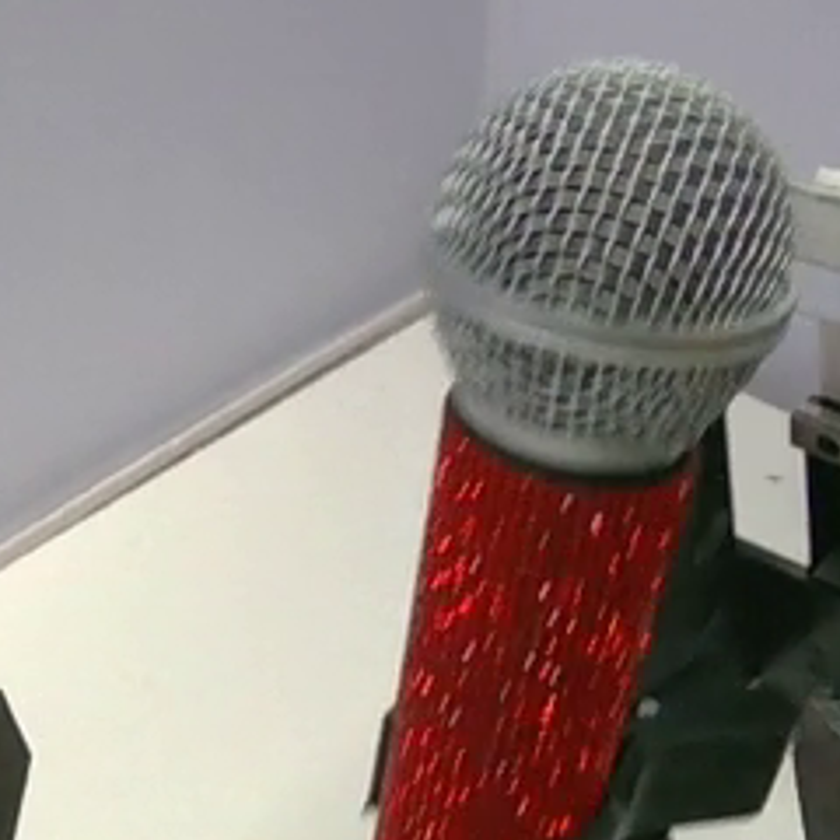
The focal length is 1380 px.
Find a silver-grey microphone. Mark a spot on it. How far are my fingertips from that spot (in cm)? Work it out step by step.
Where the fingertips would meet: at (405, 739), depth ≈ 14.9 cm
Silver-grey microphone: at (614, 295), depth ≈ 17.2 cm
Forward = object depth - fingertip depth = 17.2 - 14.9 = 2.3 cm
Right of the fingertips ≈ 2.5 cm
Down from the fingertips ≈ -5.3 cm
Distance = √(forward² + right² + down²) = √(2.3² + 2.5² + (-5.3)²) = 6.3 cm
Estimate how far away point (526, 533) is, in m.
0.20
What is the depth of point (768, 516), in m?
0.80
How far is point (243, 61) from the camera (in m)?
0.76
